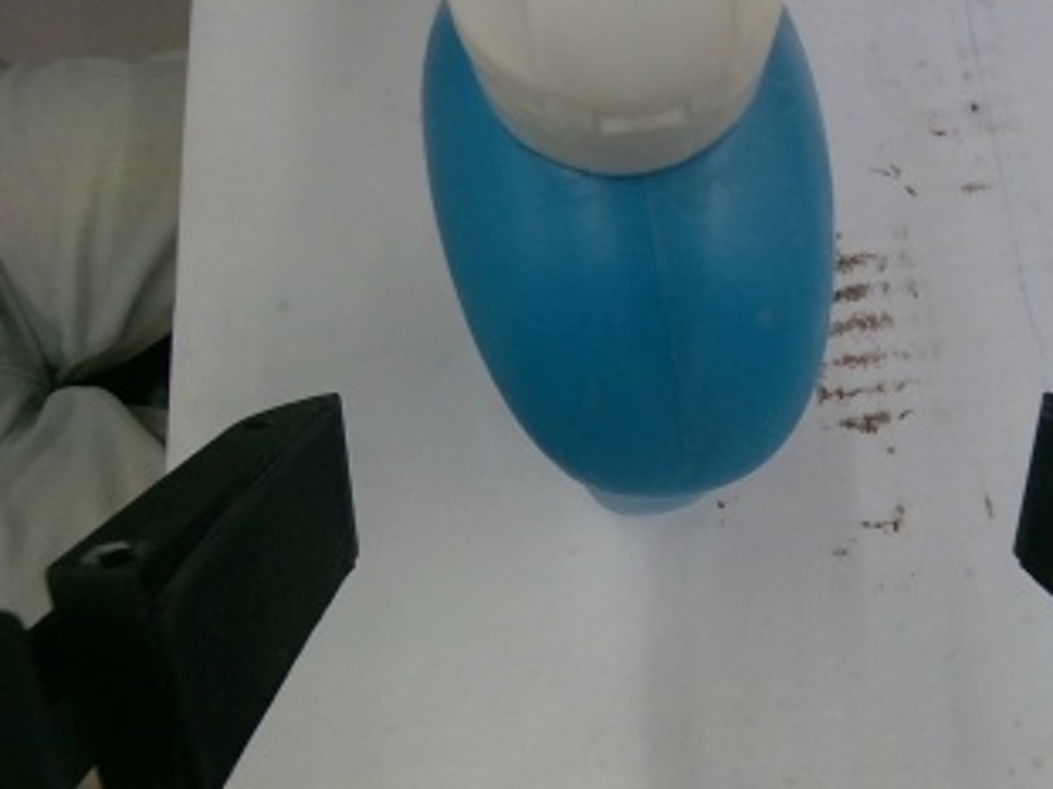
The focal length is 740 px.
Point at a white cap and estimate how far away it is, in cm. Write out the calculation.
Pixel: (617, 59)
Edge pixels: (479, 76), (756, 76)
Apparent size = 756 - 479 = 277 px
Real size ~ 2.6 cm
Distance = focal length * real size / apparent size = 740 * 2.6 / 277 = 6.9 cm
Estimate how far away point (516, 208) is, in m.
0.082
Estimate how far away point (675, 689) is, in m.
0.233
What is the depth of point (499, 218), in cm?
8.4
